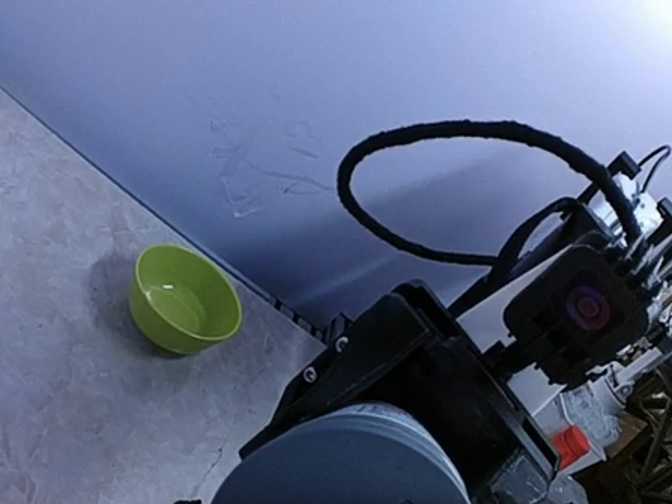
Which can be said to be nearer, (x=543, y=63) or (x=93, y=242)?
(x=93, y=242)

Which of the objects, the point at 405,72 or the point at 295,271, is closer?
the point at 405,72

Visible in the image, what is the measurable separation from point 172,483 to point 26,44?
596mm

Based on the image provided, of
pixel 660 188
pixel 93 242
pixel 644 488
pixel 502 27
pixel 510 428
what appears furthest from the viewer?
pixel 644 488

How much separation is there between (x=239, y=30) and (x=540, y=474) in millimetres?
572

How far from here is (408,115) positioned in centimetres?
61.9

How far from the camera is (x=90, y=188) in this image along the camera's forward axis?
0.55 m

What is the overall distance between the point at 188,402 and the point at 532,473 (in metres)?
0.34

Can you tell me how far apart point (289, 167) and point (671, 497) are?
3.50 m

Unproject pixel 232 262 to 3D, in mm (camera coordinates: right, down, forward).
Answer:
(-142, 14, 721)

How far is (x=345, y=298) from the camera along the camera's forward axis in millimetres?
734

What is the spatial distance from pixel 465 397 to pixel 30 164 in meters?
0.51

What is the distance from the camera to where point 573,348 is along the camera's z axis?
6.18 inches

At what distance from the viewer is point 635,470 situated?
10.036 feet

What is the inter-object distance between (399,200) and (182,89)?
1.005ft

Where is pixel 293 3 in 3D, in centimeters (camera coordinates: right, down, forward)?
(-4.8, -28.8, 57.1)

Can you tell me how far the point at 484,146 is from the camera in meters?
0.63

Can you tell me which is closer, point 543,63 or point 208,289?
point 208,289

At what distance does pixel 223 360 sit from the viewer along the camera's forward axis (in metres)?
0.51

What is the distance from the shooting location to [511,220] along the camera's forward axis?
0.66 meters

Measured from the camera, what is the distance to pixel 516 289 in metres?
0.20

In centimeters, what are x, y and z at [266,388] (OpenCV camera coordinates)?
(-7.1, 14.0, 52.8)

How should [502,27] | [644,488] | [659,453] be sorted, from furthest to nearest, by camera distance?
1. [659,453]
2. [644,488]
3. [502,27]
